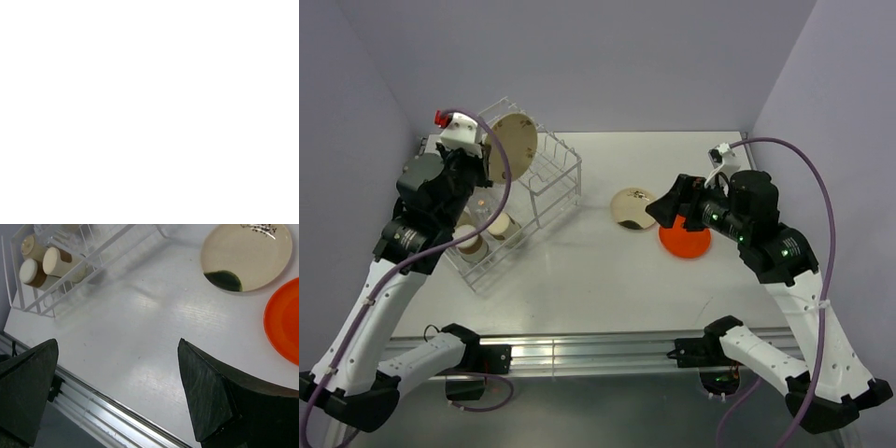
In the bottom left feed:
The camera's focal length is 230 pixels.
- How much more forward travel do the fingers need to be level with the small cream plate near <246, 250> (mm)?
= 285
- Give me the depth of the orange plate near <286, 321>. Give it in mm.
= 362
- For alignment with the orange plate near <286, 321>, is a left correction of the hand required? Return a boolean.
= false
